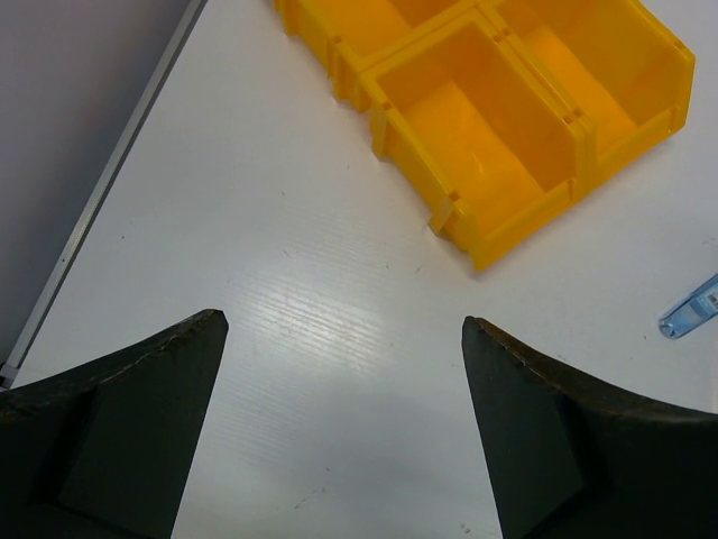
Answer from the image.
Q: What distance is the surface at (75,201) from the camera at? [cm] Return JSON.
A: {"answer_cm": 40.8}
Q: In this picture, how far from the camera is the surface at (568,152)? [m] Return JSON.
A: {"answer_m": 0.350}
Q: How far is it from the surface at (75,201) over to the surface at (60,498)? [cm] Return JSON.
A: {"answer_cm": 41.4}
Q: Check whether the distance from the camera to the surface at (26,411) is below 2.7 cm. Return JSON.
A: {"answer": false}
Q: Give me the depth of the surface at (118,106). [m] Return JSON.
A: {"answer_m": 0.428}
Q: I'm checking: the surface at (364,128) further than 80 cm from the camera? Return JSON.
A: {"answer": false}
